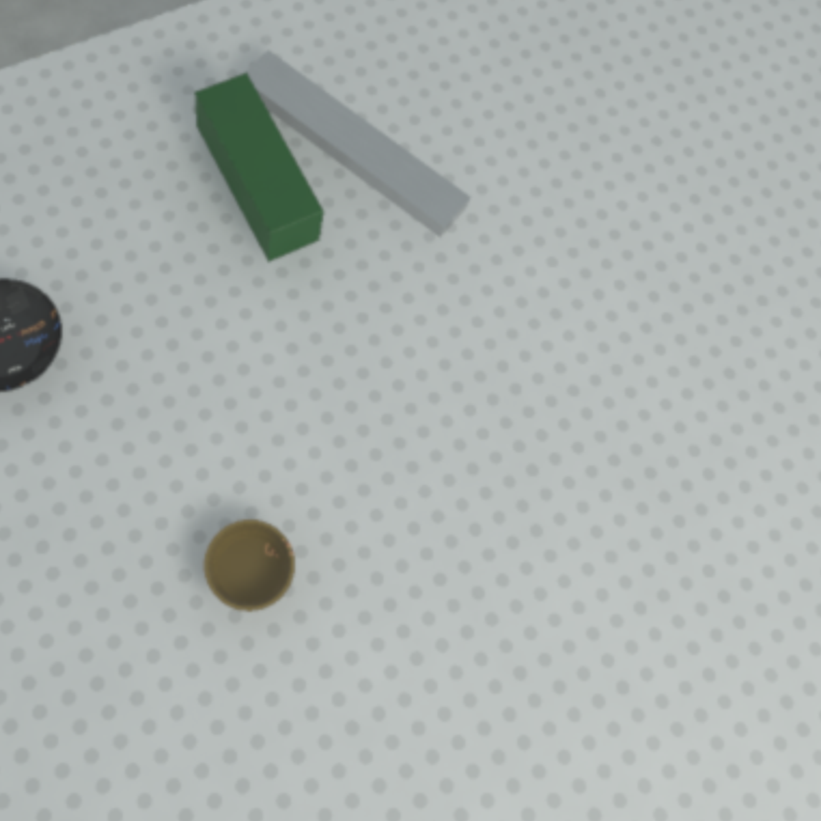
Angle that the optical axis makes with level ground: 71°
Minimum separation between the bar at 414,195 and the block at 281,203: 10 millimeters
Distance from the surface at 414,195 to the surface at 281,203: 108 millimeters
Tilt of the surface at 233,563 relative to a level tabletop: 1°
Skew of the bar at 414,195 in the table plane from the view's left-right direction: 37°
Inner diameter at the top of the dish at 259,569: 53 millimeters
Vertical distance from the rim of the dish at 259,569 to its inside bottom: 19 millimeters
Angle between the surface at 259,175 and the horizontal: 0°
